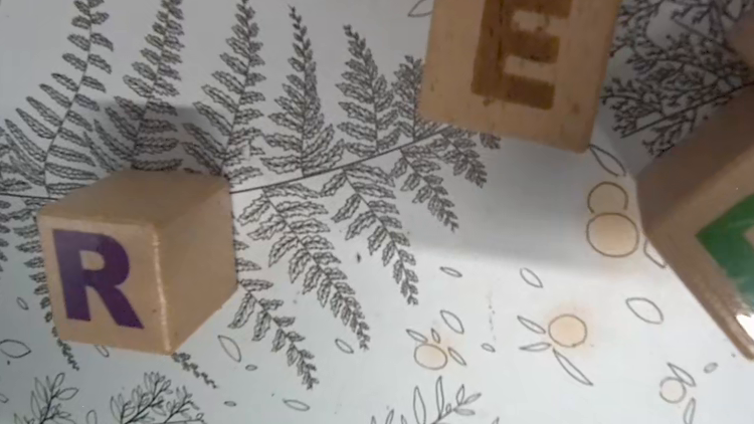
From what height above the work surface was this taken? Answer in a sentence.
The lens's height over the work surface is 141 mm.

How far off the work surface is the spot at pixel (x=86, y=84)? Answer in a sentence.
The spot at pixel (x=86, y=84) is 0 mm above the work surface.

